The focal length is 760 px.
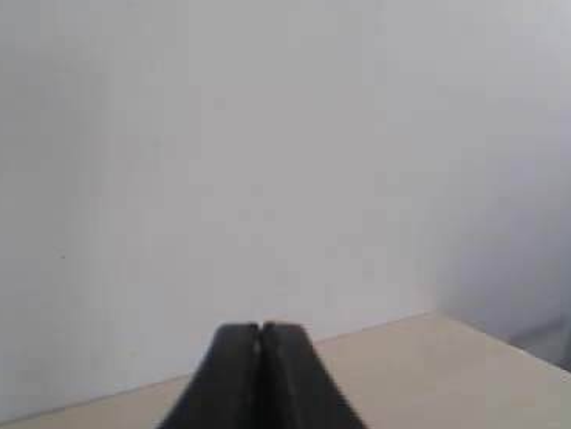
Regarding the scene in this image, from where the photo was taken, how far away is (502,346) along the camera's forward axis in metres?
1.102

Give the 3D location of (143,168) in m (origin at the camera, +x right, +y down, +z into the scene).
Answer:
(-0.146, -0.048, 0.776)

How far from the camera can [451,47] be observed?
104.3 cm

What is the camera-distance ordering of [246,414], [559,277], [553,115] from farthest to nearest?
[559,277] > [553,115] > [246,414]

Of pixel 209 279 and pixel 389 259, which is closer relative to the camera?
pixel 209 279

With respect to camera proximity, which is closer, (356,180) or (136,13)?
(136,13)

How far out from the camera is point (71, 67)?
694 millimetres

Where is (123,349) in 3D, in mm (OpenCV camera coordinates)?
(-175, 145, 826)

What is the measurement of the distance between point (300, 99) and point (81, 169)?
28.5 cm

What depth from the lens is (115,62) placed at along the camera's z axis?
72.1 centimetres

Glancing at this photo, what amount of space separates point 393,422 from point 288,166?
31.1 cm

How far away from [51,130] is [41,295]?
0.163 metres

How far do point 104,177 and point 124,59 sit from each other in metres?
0.118

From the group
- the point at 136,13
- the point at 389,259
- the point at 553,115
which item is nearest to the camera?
the point at 136,13

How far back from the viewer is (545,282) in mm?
1403

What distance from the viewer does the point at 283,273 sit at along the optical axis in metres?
0.956

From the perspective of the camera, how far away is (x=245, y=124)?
0.847m

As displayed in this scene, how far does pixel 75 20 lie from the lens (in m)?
0.683

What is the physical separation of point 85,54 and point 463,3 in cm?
56.0

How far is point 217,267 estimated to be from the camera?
0.880 m

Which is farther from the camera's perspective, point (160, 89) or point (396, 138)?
point (396, 138)

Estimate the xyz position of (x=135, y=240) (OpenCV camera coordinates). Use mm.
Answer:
(-157, 28, 796)

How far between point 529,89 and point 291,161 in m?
0.491
